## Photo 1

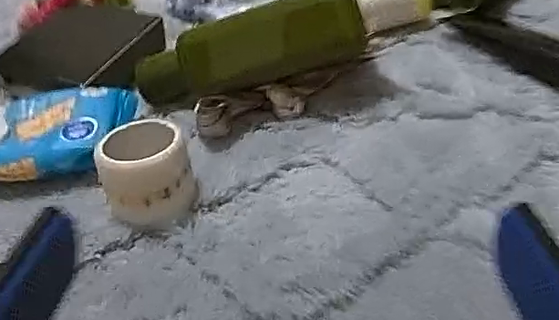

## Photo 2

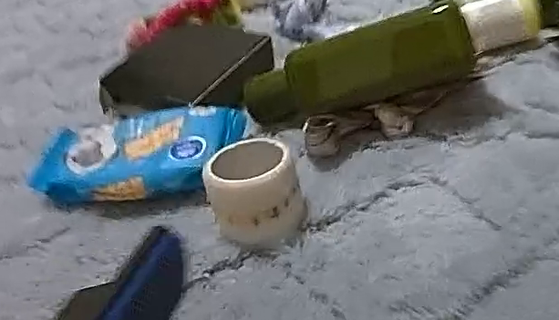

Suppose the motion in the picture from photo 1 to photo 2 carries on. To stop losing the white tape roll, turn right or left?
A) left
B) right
B) right
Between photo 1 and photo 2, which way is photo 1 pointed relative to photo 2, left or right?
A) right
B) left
A) right
